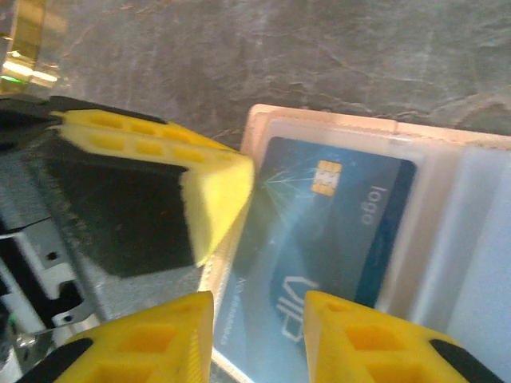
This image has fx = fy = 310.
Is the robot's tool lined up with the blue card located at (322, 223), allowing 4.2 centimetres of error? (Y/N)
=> Y
